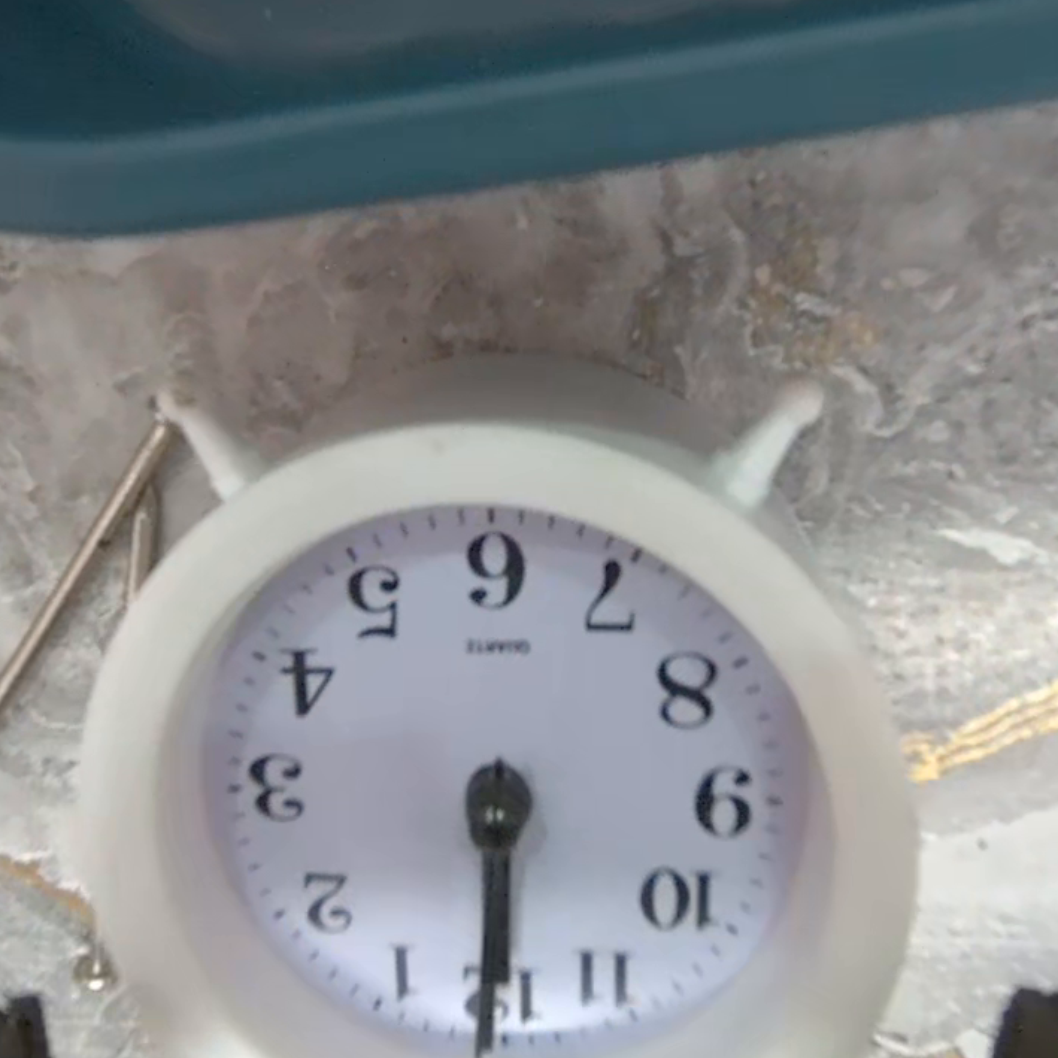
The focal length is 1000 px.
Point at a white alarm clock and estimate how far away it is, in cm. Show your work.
Position in the image: (502, 815)
Endpoints: (80, 855), (894, 744)
Size in pixels = √((894 − 80)² + (855 − 744)²) = 822 px
Actual size ≈ 8.3 cm
Distance = focal length × actual size ÷ size in pixels = 1000 × 8.3 ÷ 822 = 10.1 cm
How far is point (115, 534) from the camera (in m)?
0.139
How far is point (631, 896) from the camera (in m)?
0.107
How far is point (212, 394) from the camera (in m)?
0.134
